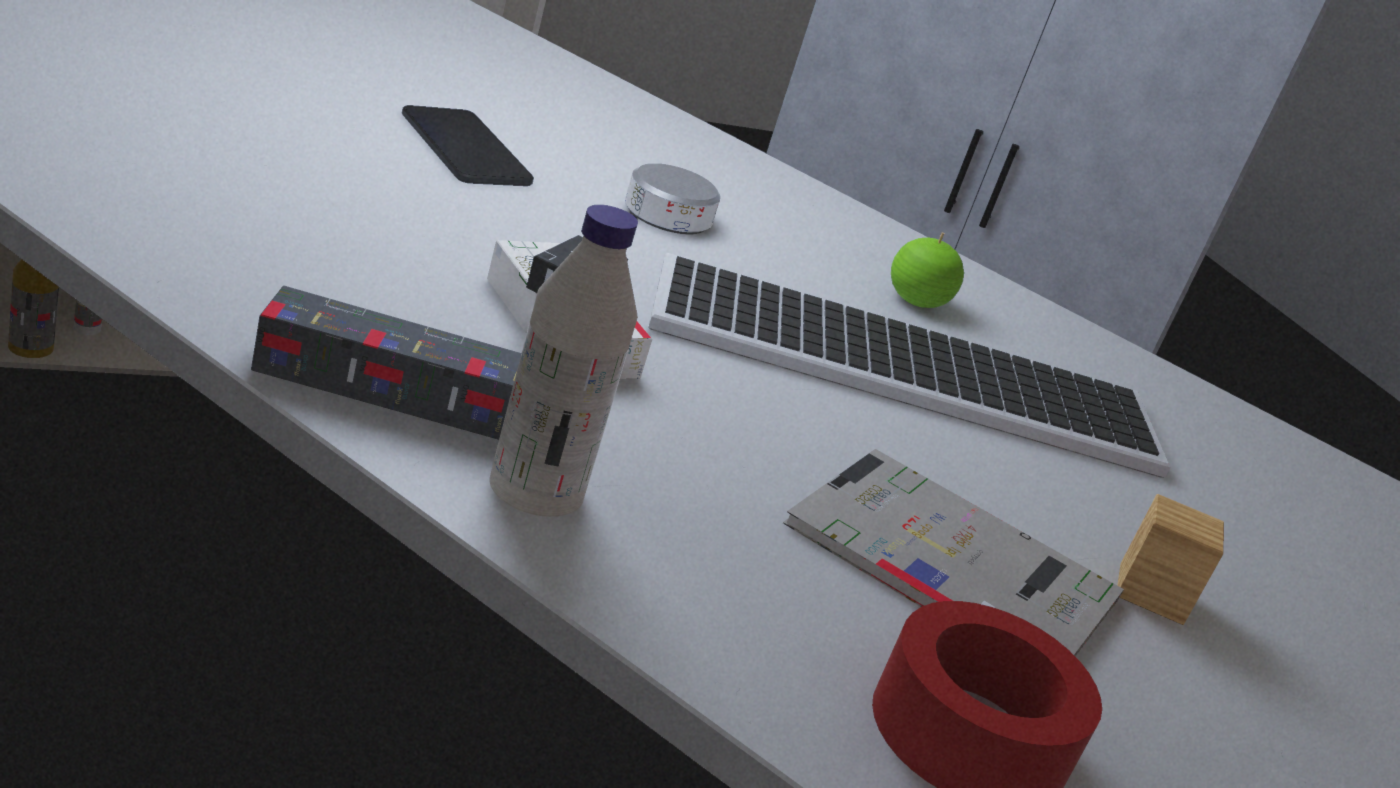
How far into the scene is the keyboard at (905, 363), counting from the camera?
The estimated depth of the keyboard at (905, 363) from the camera is 118.7cm.
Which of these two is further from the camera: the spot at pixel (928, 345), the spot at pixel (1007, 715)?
Looking at the spot at pixel (928, 345) and the spot at pixel (1007, 715), the one further back is the spot at pixel (928, 345).
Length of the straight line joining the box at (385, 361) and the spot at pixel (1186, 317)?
A straight line from the box at (385, 361) to the spot at pixel (1186, 317) would be 347.9cm long.
